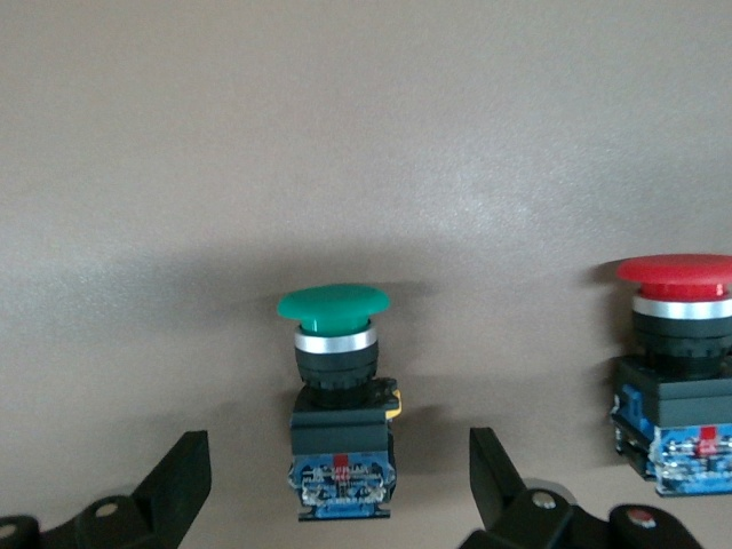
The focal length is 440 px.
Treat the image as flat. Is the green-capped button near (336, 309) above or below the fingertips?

above

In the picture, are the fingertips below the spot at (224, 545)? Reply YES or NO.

NO

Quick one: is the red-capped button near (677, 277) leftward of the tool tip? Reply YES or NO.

NO

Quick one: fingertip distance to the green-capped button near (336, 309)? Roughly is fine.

~2 inches

